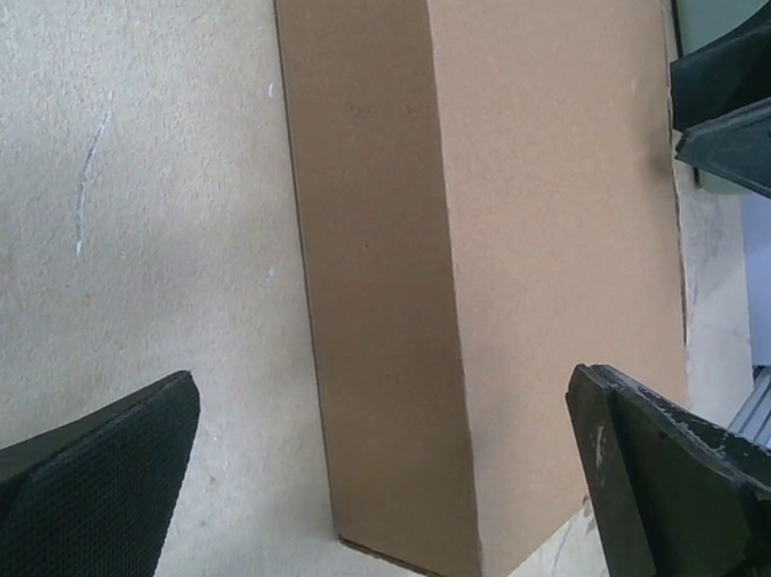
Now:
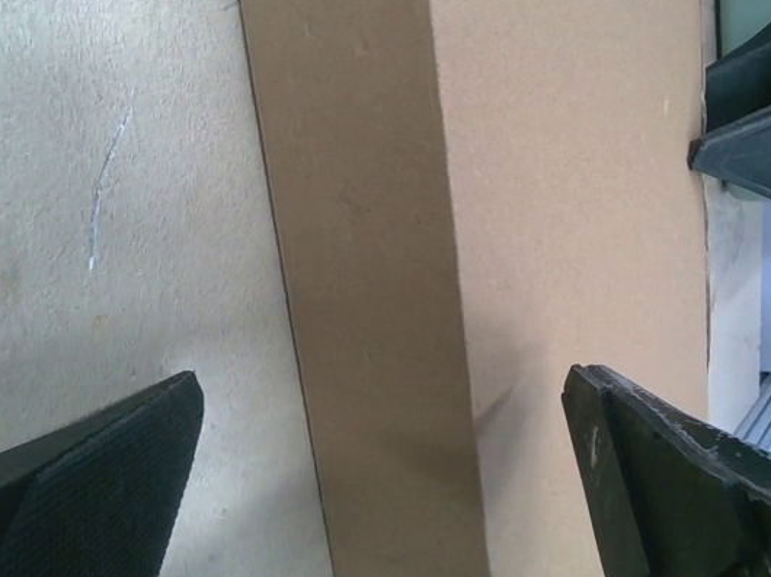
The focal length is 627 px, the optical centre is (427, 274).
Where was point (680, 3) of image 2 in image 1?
[617, 0]
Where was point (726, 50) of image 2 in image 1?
[687, 52]
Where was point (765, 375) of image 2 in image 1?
[760, 369]
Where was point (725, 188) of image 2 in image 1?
[698, 182]
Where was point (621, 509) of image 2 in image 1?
on the gripper
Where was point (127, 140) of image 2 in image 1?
[107, 137]
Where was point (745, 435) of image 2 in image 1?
[742, 429]
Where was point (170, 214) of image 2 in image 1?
[150, 203]
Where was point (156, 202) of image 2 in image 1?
[136, 193]
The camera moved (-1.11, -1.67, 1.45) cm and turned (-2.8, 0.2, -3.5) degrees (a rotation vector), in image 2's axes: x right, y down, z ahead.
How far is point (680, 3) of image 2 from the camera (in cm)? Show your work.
In image 1: (617, 0)
Lens distortion: small
With the camera's turn undone = (617, 0) rotated by (2.8, -0.2, 3.5) degrees = (637, -25)
Parallax in x = 637 - 680 = -43 px
Pixels from centre = 637 - 427 = 210 px
Depth = (focal length * move right - pixels from centre * move ahead) / parallax = (627 * (-1.11) - 210 * 1.45) / (-43) = (-695.97 - 304.5) / (-43) = -1000.47 / (-43) = 23.3 cm
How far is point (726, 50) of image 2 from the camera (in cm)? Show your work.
In image 1: (687, 52)
Lens distortion: small
With the camera's turn undone = (687, 52) rotated by (2.8, -0.2, 3.5) degrees = (703, 34)
Parallax in x = 703 - 726 = -23 px
Pixels from centre = 703 - 427 = 276 px
Depth = (focal length * move right - pixels from centre * move ahead) / parallax = (627 * (-1.11) - 276 * 1.45) / (-23) = (-695.97 - 400.2) / (-23) = -1096.17 / (-23) = 47.7 cm
